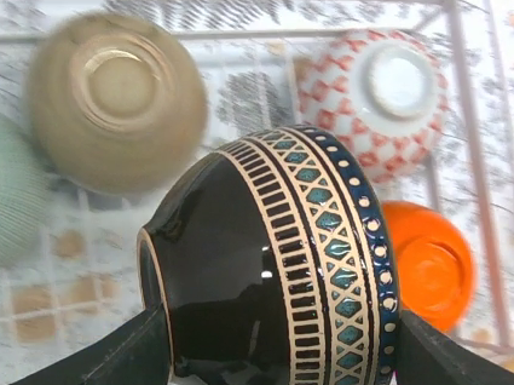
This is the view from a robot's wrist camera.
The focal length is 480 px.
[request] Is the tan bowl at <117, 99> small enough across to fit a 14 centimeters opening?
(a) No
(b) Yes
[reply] b
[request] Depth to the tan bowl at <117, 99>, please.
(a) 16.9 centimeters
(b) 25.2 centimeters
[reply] b
